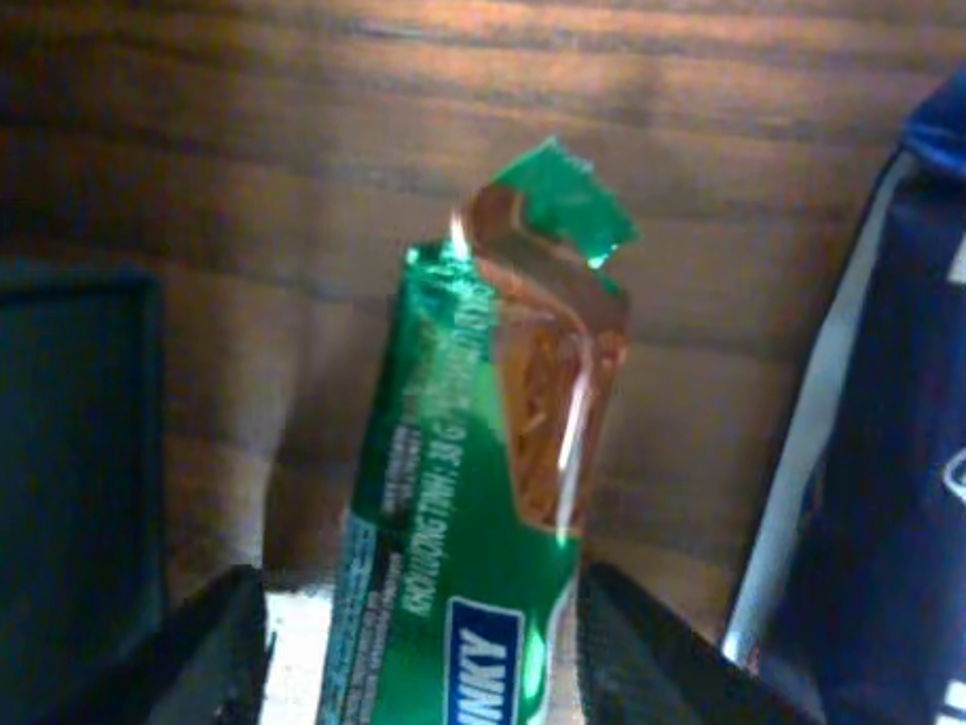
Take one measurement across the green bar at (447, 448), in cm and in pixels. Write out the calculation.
Actual size ≈ 2.2 cm
Opposite edges: (366, 431), (587, 479)
Apparent size = √((587 − 366)² + (479 − 431)²) = 226 px
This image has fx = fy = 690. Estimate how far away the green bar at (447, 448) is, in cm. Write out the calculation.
Depth = focal length × actual size / apparent size = 690 × 2.2 / 226 = 6.7 cm
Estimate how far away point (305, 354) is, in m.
0.096
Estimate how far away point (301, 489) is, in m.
0.100
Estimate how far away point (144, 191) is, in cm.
9.5
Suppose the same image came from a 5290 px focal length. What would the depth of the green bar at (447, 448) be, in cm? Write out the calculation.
Depth = focal length × actual size / apparent size = 5290 × 2.2 / 226 = 51.5 cm
